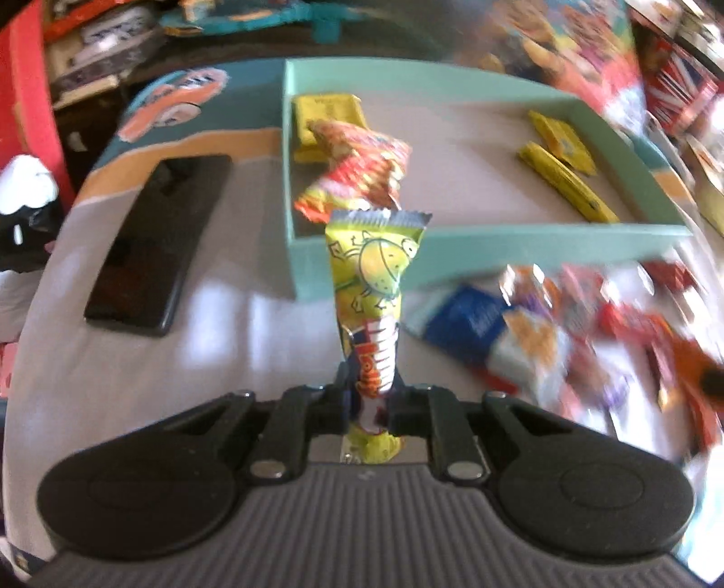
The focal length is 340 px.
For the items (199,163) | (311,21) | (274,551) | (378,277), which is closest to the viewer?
(274,551)

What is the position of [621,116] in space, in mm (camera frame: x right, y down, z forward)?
(413, -280, 368)

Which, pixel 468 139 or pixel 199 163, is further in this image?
pixel 468 139

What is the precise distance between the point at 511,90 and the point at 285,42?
1.082 ft

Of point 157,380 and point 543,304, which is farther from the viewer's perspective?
point 543,304

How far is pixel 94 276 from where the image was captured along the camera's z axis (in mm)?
194

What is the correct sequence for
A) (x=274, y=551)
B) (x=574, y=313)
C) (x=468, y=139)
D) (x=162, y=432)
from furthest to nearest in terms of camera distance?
1. (x=468, y=139)
2. (x=574, y=313)
3. (x=162, y=432)
4. (x=274, y=551)

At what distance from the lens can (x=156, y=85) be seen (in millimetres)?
338

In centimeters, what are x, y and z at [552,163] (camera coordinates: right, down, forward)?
(18.3, -12.4, 27.4)

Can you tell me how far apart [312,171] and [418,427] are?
0.712ft

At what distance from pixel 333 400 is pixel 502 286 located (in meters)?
0.15

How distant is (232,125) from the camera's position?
28.6cm

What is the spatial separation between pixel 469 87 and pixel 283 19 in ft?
0.89

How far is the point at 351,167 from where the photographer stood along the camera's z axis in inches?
7.55

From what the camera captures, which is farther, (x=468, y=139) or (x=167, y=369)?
(x=468, y=139)

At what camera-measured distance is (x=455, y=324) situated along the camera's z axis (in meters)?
0.19

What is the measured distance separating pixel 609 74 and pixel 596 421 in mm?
507

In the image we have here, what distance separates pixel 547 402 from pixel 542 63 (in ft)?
1.44

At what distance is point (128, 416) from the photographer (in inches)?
5.94

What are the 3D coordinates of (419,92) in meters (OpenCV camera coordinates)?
(0.059, -0.214, 0.316)

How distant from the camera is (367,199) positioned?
8.11 inches

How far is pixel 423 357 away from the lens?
0.19 meters

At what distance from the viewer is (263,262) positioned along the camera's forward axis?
0.21 m
